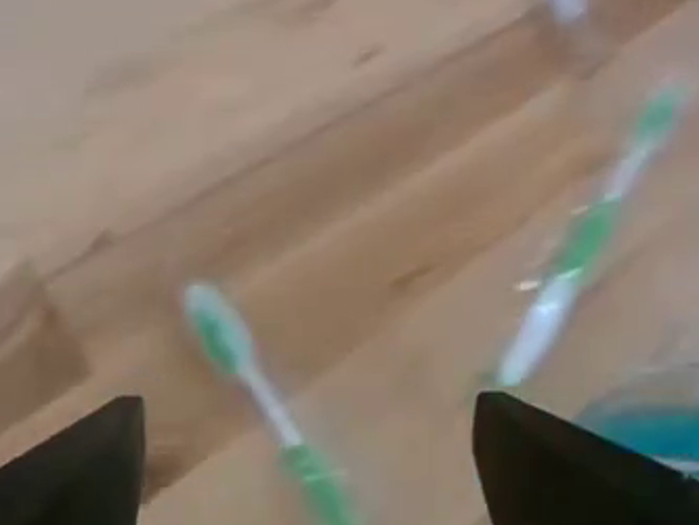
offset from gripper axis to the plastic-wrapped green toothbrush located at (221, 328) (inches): 0.9 to the left, 1.3 down
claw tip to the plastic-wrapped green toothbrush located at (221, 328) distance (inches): 4.9
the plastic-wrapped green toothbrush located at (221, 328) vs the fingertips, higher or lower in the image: higher
